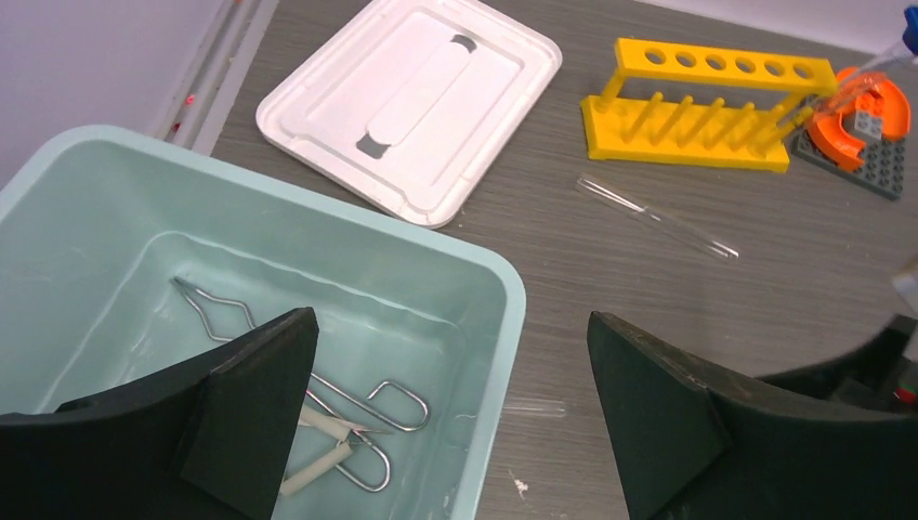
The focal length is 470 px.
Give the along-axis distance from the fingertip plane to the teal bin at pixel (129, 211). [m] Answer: 0.15 m
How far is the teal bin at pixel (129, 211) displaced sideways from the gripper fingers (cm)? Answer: left by 22 cm
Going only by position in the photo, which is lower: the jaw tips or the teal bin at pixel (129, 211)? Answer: the jaw tips
